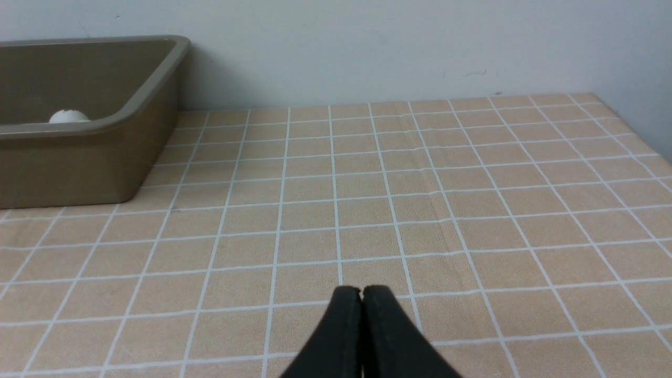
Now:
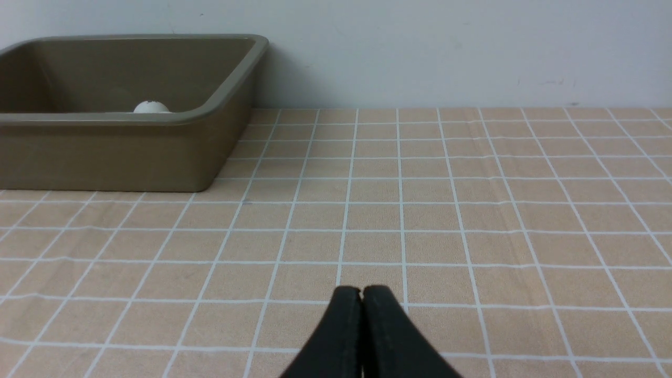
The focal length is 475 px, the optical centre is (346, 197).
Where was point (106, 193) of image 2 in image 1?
[21, 210]
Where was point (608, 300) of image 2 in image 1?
[533, 279]
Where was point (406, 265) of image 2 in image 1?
[342, 262]
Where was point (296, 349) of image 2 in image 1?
[230, 358]
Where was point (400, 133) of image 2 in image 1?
[332, 130]
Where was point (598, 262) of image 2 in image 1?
[523, 244]
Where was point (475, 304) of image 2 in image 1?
[409, 294]
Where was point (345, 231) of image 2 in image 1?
[280, 232]
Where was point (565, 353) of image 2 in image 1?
[495, 334]
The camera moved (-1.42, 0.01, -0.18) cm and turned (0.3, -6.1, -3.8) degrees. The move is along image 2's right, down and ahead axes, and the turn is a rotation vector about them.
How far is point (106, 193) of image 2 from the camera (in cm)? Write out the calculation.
Same point in image 1: (21, 210)
Lens distortion: small
With the camera's turn undone = (21, 210) rotated by (-0.3, 6.1, 3.8) degrees = (90, 193)
Shift in x = 90 - 106 = -16 px
Pixels from centre = 90 - 346 = -256 px
Depth = (focal length × move right - pixels from centre × move ahead) / shift = (475 × (-1.42) - (-256) × (-0.18)) / (-16) = (-674.5 - 46.08) / (-16) = -720.58 / (-16) = 45.0 cm
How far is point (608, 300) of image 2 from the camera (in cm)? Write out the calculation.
Same point in image 1: (533, 279)
Lens distortion: small
With the camera's turn undone = (533, 279) rotated by (-0.3, 6.1, 3.8) degrees = (588, 300)
Shift in x = 588 - 608 = -20 px
Pixels from centre = 588 - 346 = 242 px
Depth = (focal length × move right - pixels from centre × move ahead) / shift = (475 × (-1.42) - 242 × (-0.18)) / (-20) = (-674.5 - (-43.56)) / (-20) = -630.94 / (-20) = 31.5 cm
